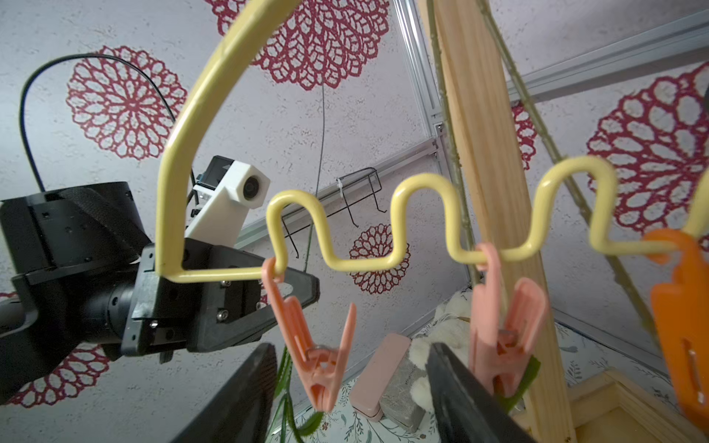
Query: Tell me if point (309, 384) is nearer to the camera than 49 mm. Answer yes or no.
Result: no
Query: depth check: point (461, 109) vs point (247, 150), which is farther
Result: point (247, 150)
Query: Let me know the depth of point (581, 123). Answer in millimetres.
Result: 358 mm
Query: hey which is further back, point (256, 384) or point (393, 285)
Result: point (393, 285)
